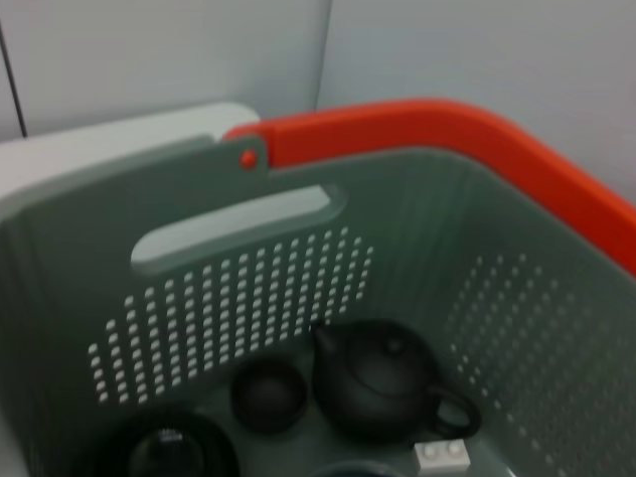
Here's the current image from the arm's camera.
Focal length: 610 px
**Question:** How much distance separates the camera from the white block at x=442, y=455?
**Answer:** Around 0.371 m.

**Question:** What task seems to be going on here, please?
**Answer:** It looks as though items are being picked from or placed into a basket, though no item is visibly being held.

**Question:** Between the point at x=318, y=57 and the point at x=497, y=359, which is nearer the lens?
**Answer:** The point at x=497, y=359.

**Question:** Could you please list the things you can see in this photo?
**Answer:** There is a grey-green basket with a red handle, holding a dark teapot, a small dark cup, a white toy brick and a round black object, with a pale wall behind.

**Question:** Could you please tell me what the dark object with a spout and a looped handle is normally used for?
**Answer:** It is normally used for brewing and pouring tea.

